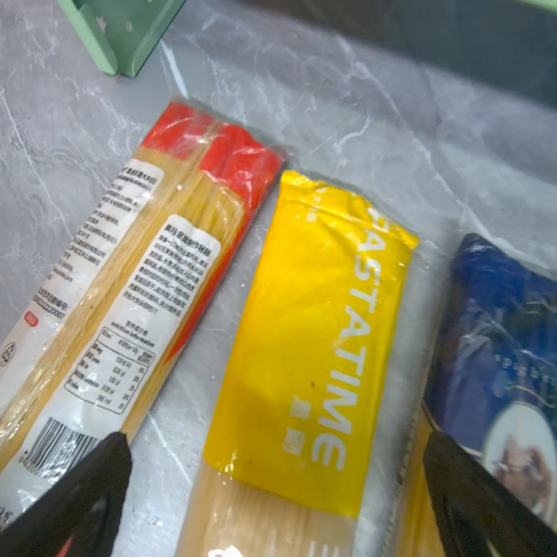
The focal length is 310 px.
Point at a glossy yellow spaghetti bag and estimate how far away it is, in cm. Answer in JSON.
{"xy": [278, 492], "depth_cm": 13.3}
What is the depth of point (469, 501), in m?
0.074
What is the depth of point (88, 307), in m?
0.156
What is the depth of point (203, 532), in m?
0.133
